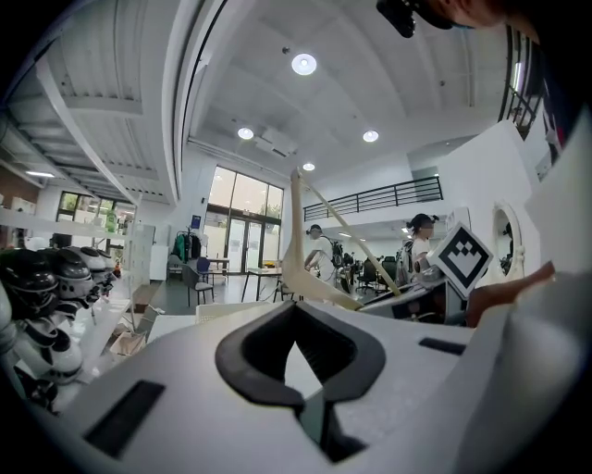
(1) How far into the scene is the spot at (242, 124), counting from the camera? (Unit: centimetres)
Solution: Around 435.7 centimetres.
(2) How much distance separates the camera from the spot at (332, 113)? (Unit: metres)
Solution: Around 3.931 metres.
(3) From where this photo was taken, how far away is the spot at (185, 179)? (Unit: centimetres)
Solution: That's 400.6 centimetres.
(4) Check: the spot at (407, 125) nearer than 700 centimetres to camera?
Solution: Yes
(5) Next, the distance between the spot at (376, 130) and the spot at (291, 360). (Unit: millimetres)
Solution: 6683 millimetres
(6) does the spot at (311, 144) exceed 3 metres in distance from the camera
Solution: Yes
